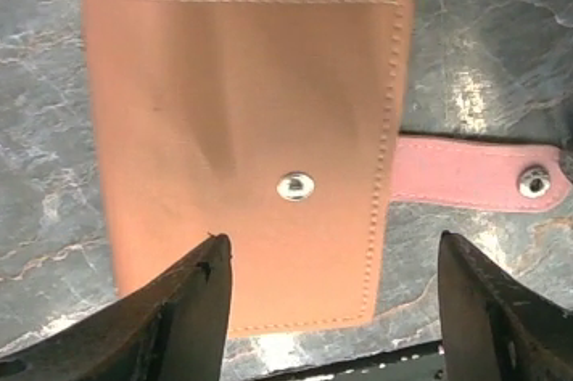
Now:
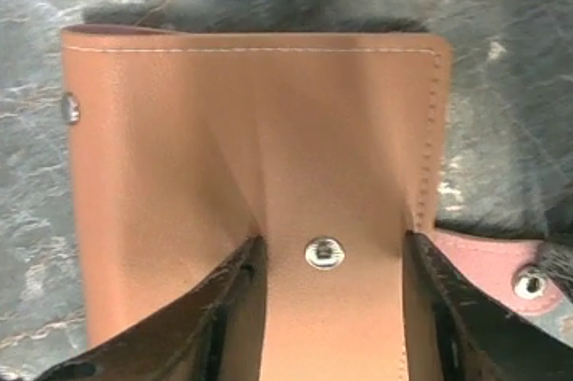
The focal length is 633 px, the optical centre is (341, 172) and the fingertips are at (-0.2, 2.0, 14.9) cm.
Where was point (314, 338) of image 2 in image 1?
[286, 264]
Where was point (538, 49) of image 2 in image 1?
out of view
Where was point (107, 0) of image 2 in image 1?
out of view
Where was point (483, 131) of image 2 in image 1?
[445, 53]
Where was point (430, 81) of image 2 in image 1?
[393, 29]
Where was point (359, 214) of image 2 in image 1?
[329, 150]
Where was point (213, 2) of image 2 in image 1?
out of view
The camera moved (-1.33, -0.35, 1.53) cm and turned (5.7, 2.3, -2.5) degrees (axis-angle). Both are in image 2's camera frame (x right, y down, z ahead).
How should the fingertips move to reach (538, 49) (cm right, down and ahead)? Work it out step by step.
Match in image 1: out of view, so can't triangulate
Estimated depth: about 14.9 cm
Right of the camera = (x - centre x) * depth / focal length = (538 - 341) * 14.9 / 633 = 4.6 cm
Down from the camera = (y - centre y) * depth / focal length = (49 - 172) * 14.9 / 633 = -2.9 cm
Offset = (right, down, depth) - fingertips = (4.6, -2.9, 14.9) - (-0.2, 2.0, 14.9) = (4.8, -4.9, 0.0) cm
Is that point where the fingertips would close? no
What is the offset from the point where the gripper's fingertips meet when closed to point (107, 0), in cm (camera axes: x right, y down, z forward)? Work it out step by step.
Match in image 1: out of view, so can't triangulate
Estimated depth: about 13.4 cm
Right of the camera = (x - centre x) * depth / focal length = (107 - 341) * 13.4 / 633 = -5.0 cm
Down from the camera = (y - centre y) * depth / focal length = (0 - 172) * 13.4 / 633 = -3.6 cm
Offset = (right, down, depth) - fingertips = (-5.0, -3.6, 13.4) - (-0.2, 2.0, 14.9) = (-4.8, -5.6, -1.5) cm
Is that point where the fingertips would close? no
